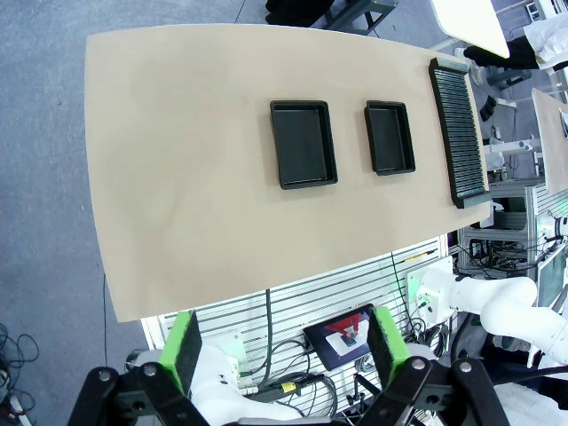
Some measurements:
Which way along the image's horizontal axis does the tray seen at (300, 122) need to go to meet the long black ribbed rack seen at (446, 73)? Reply with left or right.
=> Right
Does the tray seen at (300, 122) span less than 300 mm in width? Yes or no?
=> Yes
